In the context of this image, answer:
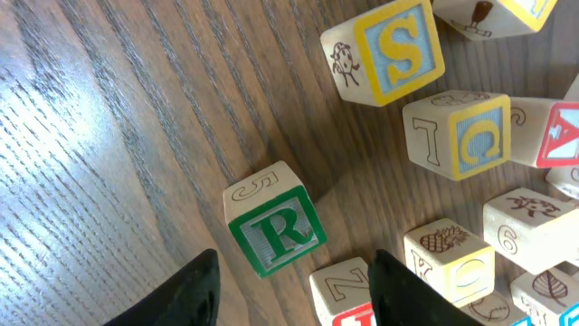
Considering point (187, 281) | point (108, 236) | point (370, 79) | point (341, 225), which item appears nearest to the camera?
point (187, 281)

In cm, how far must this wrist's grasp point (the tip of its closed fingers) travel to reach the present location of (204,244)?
5.4

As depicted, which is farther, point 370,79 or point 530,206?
point 530,206

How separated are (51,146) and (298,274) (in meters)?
0.12

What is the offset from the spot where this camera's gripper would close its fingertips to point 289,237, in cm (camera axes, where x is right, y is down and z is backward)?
(0.0, -0.7, -1.2)

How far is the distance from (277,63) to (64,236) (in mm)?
110

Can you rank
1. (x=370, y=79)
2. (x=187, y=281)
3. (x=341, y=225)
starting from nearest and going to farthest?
(x=187, y=281), (x=370, y=79), (x=341, y=225)

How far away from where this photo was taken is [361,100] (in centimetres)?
11.2

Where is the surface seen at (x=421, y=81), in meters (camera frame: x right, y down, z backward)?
(0.046, -0.029, -0.104)

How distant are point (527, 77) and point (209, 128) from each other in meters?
0.16

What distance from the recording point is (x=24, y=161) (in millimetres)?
106

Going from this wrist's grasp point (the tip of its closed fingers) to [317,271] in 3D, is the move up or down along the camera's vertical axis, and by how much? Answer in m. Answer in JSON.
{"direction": "down", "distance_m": 0.022}

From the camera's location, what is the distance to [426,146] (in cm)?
13.0

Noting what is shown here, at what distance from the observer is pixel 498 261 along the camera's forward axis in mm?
188

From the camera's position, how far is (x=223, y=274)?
0.458 feet

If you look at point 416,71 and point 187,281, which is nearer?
point 187,281

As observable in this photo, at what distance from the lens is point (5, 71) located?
97 mm

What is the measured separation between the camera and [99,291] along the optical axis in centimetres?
12.6

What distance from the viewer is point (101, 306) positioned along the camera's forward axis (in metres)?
0.13

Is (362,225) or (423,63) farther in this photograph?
(362,225)

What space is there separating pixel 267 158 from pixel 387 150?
5.9 centimetres

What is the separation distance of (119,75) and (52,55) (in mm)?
21

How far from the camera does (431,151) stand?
0.416ft

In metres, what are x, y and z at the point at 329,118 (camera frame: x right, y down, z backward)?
(0.017, -0.020, -0.131)

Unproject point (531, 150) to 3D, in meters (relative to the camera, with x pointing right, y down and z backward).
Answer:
(0.108, -0.006, -0.132)

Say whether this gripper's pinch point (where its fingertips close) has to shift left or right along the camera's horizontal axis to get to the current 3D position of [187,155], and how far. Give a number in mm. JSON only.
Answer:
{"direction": "left", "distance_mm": 41}

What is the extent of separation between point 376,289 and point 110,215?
0.10 m
